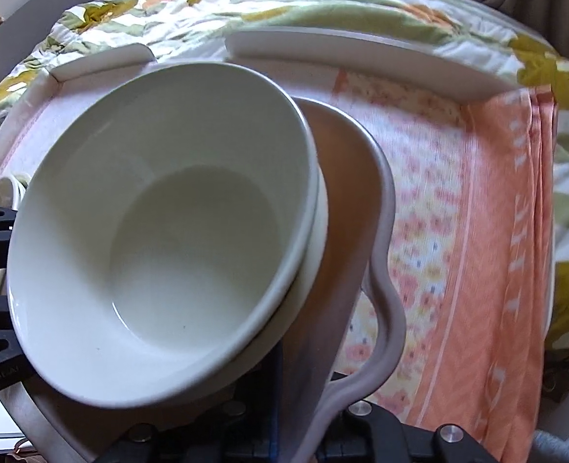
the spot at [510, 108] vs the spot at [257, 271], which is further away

the spot at [510, 108]

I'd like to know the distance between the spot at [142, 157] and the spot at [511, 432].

Approximately 0.206 m.

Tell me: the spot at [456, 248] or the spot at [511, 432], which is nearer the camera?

The spot at [511, 432], by the look of it.

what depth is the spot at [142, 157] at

Roughly 0.123 m.

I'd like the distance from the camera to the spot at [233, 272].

About 0.112 m.

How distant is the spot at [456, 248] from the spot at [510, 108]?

They're about 0.115 m apart.

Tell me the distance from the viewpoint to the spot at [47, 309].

Its depth is about 0.085 m.

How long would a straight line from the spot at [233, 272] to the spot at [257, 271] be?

0.010 m or so.

